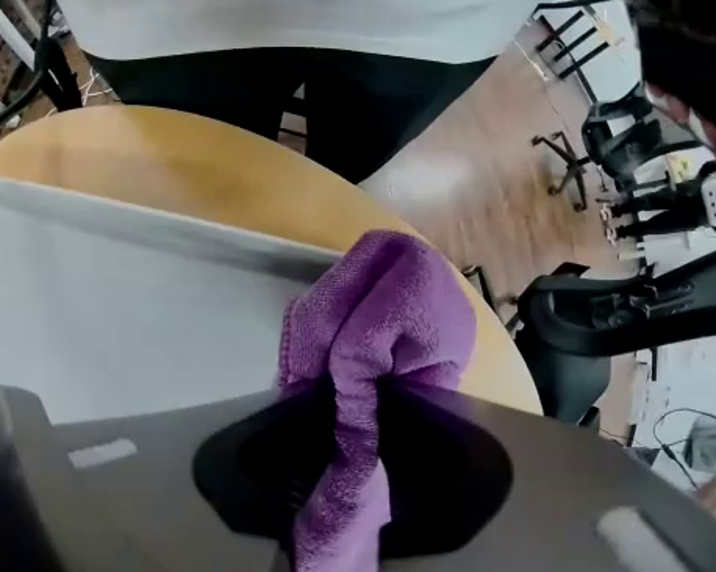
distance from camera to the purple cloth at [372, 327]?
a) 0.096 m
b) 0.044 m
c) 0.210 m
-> a)
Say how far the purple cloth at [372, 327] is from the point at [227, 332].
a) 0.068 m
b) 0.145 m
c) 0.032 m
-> a)
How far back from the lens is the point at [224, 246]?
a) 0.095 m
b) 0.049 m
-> a)
